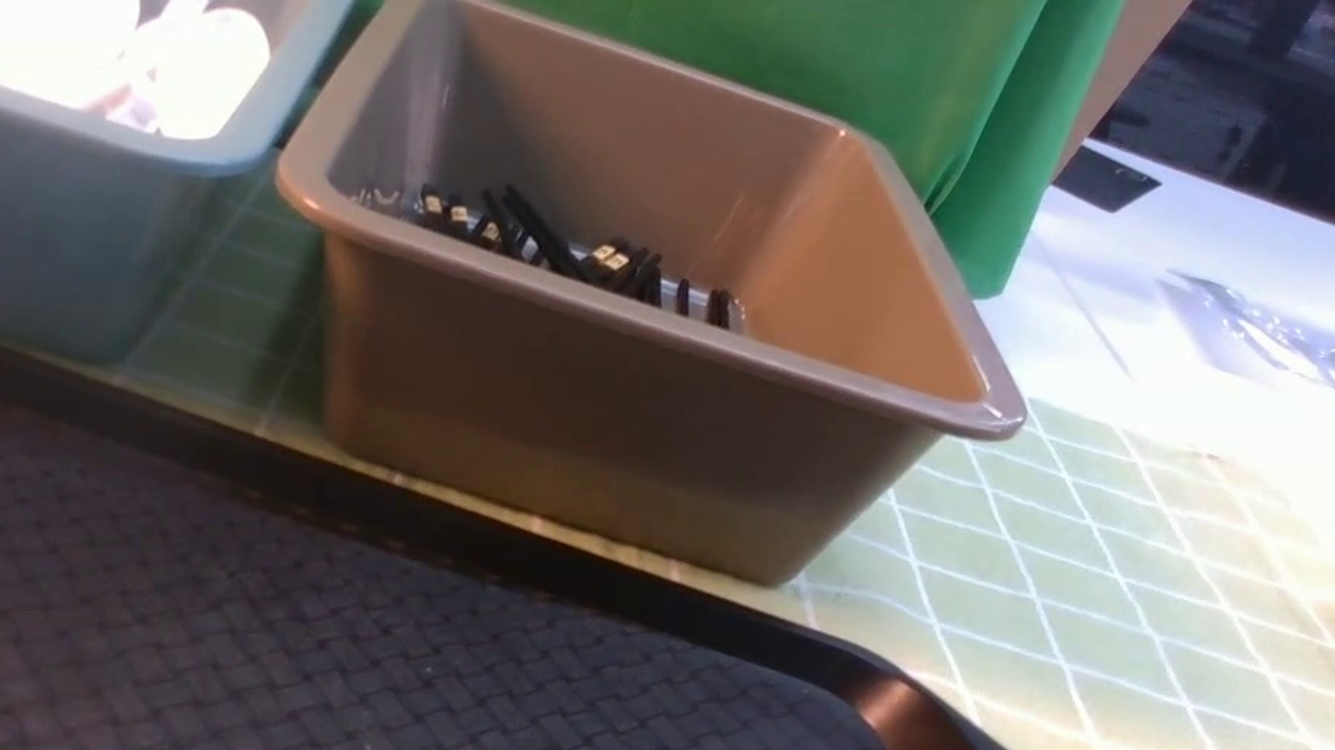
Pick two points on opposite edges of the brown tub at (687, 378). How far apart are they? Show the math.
Real span ~ 20.6 cm
Edges: (275, 178), (1019, 428)
Span in the image = sqrt((1019 - 275)**2 + (428 - 178)**2) = 785 px
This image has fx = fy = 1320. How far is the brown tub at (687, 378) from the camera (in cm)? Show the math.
Depth = focal length * real span / span in the image = 1320 * 20.6 / 785 = 34.6 cm
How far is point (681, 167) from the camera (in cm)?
56.8
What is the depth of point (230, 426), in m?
0.38
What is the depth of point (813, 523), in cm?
38.9
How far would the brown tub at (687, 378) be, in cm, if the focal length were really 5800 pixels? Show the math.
Depth = focal length * real span / span in the image = 5800 * 20.6 / 785 = 152.2 cm
